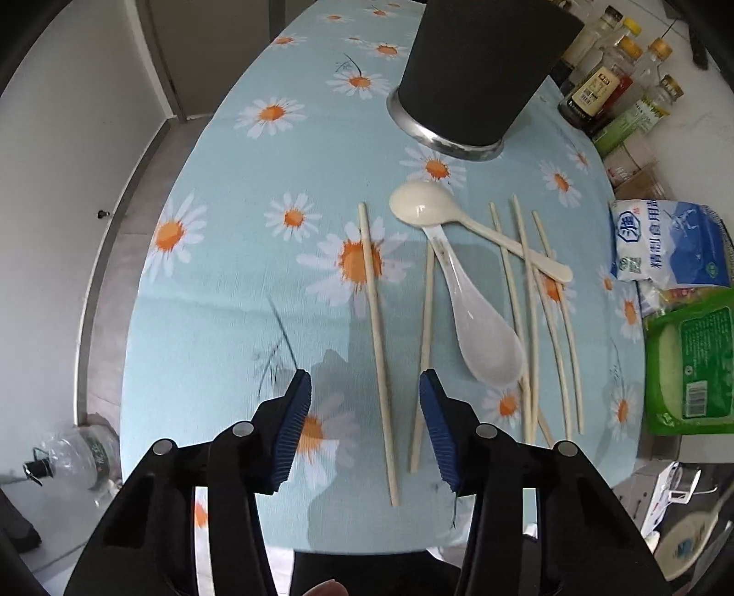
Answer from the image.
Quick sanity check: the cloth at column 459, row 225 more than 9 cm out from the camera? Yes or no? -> yes
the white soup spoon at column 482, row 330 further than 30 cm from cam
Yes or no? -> no
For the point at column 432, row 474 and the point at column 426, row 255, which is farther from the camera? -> the point at column 426, row 255
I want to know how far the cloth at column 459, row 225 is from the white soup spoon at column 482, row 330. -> 7.8 cm
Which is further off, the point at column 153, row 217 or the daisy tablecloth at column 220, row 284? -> the point at column 153, row 217
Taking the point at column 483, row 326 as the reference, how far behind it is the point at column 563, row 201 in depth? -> 5.9 cm
